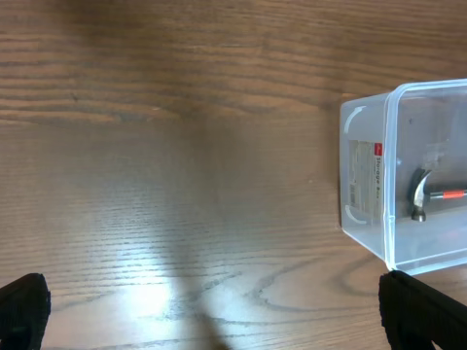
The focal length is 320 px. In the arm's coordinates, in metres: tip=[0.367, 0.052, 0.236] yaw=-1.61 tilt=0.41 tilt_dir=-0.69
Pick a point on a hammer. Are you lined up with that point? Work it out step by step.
Hammer: at (420, 197)
Going straight down, the gripper lands at: (166, 177)
Gap right in the image ≈ 0.326 m
Gap up in the image ≈ -0.034 m
Image right, in the arm's axes = (cos(yaw), sin(yaw)) = (cos(-1.61), sin(-1.61)) = (-0.039, -0.999)
Image up, in the arm's axes = (-sin(yaw), cos(yaw)) = (0.999, -0.039)
Move = gap right × image right + gap up × image up = 0.326 × (-0.039, -0.999) + (-0.034) × (0.999, -0.039) = (-0.047, -0.324) m
Target = tip + move = (0.367, 0.052) + (-0.047, -0.324) = (0.320, -0.272) m
Distance to move = √((-0.047)² + (-0.324)²) = 0.327 m
Lined up (within 0.02 m)? 0.327 ≥ 0.02, so no
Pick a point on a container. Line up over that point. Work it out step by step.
Container: at (450, 126)
Going straight down, the gripper lands at: (166, 177)
Gap right in the image ≈ 0.371 m
Gap up in the image ≈ 0.059 m
Image right, in the arm's axes = (cos(yaw), sin(yaw)) = (cos(-1.61), sin(-1.61)) = (-0.039, -0.999)
Image up, in the arm's axes = (-sin(yaw), cos(yaw)) = (0.999, -0.039)
Move = gap right × image right + gap up × image up = 0.371 × (-0.039, -0.999) + 0.059 × (0.999, -0.039) = (0.044, -0.373) m
Target = tip + move = (0.367, 0.052) + (0.044, -0.373) = (0.411, -0.321) m
Distance to move = √(0.044² + (-0.373)²) = 0.376 m
Already lined up (within 0.02 m)? 0.376 ≥ 0.02, so no
